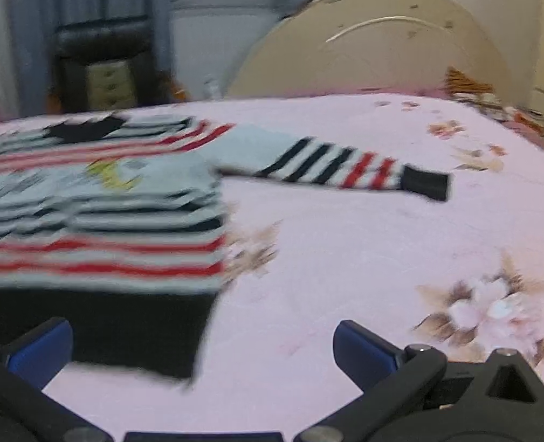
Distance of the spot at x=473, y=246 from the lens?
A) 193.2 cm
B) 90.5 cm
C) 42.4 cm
C
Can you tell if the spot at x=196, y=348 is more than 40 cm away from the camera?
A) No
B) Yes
A
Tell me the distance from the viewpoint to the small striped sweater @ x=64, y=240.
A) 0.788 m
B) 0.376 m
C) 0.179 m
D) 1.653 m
B
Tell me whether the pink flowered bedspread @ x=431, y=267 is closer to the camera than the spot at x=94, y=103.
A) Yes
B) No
A
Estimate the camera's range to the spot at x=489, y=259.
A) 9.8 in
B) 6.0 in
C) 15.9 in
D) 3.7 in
C
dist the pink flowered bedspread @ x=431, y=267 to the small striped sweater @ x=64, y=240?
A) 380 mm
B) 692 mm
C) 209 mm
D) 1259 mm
A
